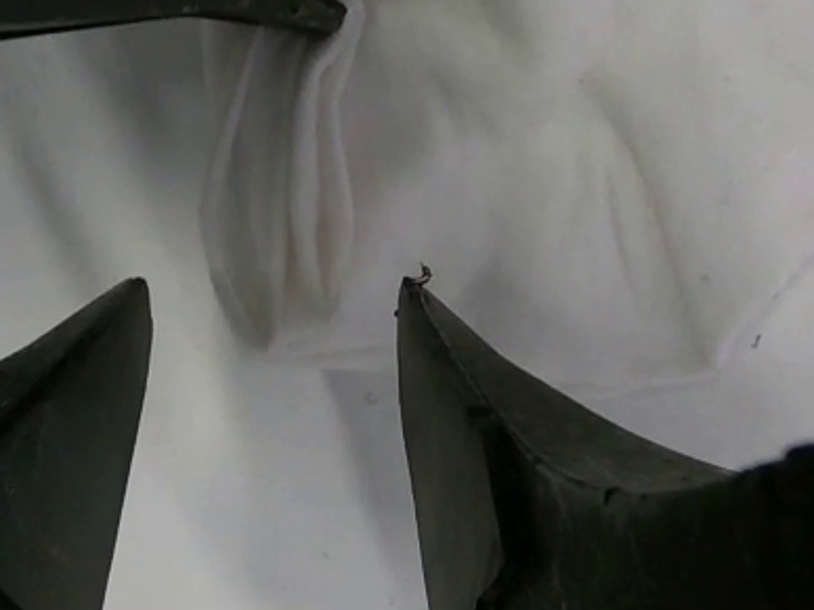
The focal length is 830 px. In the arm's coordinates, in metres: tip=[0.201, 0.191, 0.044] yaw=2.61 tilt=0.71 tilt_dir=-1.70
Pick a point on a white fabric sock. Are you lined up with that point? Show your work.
White fabric sock: at (624, 84)
Spot straight below the gripper: (321, 251)
Error right in the picture ≈ 0.058 m
Error up in the picture ≈ 0.037 m
Picture right, in the arm's axes = (cos(yaw), sin(yaw)) = (cos(2.61), sin(2.61)) = (-0.862, 0.507)
Picture up, in the arm's axes = (-sin(yaw), cos(yaw)) = (-0.507, -0.862)
Move = error right × picture right + error up × picture up = 0.058 × (-0.862, 0.507) + 0.037 × (-0.507, -0.862) = (-0.069, -0.002) m
Target = tip + move = (0.201, 0.191) + (-0.069, -0.002) = (0.132, 0.189) m
Length of the move = √((-0.069)² + (-0.002)²) = 0.069 m
Lined up (within 0.02 m)? 0.069 ≥ 0.02, so no
